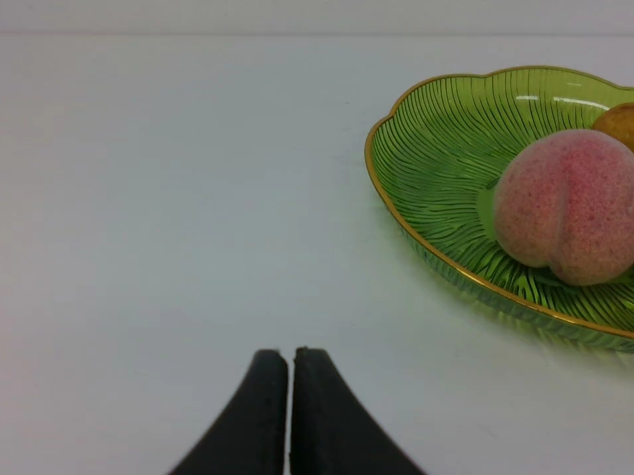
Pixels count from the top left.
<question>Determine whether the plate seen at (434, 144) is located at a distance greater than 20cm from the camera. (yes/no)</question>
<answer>yes</answer>
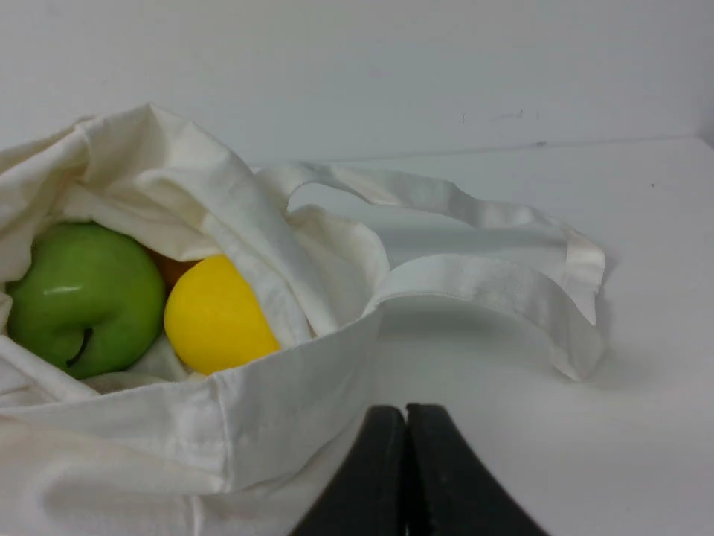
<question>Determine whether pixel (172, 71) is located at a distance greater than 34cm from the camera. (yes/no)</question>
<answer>yes</answer>
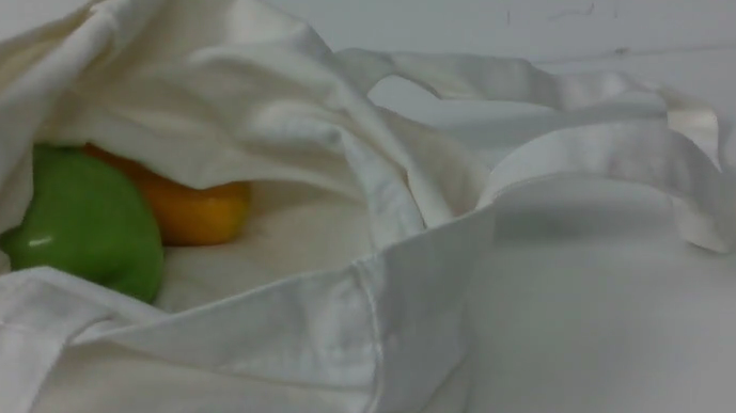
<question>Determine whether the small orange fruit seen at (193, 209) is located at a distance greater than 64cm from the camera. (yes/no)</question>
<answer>no</answer>
